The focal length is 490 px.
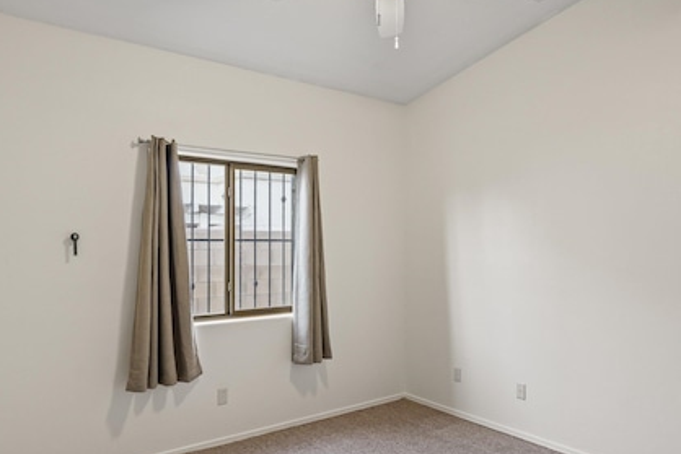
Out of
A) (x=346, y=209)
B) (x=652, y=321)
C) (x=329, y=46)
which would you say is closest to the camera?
(x=652, y=321)

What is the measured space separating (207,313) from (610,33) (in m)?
3.28

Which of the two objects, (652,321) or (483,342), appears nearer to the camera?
(652,321)

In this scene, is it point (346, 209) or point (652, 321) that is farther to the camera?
point (346, 209)

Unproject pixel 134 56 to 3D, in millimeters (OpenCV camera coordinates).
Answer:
(-1316, -1096, 3294)

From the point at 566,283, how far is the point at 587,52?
153 centimetres

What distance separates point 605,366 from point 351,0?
2.79 metres

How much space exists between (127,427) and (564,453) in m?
2.84

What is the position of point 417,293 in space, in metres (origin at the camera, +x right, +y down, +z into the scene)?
(0.71, 0.61, 4.39)

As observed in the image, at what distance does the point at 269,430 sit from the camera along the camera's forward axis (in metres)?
3.67

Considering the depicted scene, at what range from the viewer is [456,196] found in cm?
406

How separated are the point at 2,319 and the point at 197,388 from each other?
122 cm

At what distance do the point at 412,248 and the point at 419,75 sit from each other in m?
1.49

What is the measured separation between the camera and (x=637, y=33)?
2.91 metres

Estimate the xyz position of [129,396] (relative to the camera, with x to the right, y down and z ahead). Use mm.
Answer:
(-1326, 1075, 3142)

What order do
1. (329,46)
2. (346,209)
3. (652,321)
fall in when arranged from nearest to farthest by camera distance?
(652,321)
(329,46)
(346,209)

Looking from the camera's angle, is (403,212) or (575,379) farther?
(403,212)

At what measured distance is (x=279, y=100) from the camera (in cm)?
388

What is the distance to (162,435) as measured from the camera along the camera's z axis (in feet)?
10.7

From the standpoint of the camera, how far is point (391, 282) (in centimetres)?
443

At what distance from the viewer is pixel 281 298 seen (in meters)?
3.95

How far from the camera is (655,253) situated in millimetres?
2763

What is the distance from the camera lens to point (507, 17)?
11.0 ft
